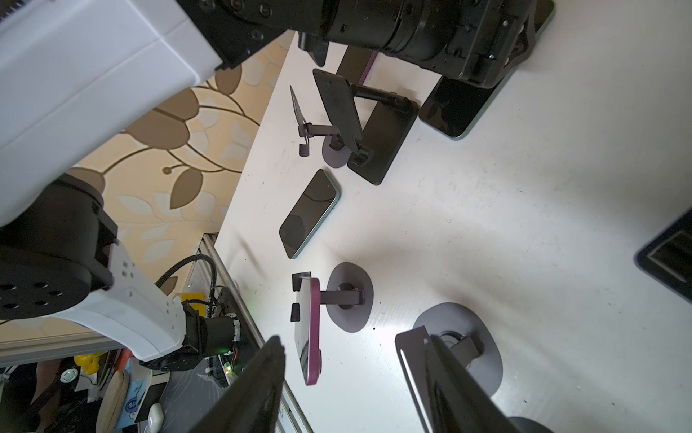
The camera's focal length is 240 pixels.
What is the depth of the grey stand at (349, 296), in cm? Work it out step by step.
Actual size: about 8.4 cm
Endpoints: (335, 323), (363, 270)
Apparent size = sqrt((363 - 335)^2 + (323 - 270)^2) = 60 px
Distance = focal length * actual size / apparent size = 240 * 8.4 / 60 = 33.6 cm
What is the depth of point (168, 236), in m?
0.631
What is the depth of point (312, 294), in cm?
18.2
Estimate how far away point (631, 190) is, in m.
0.185
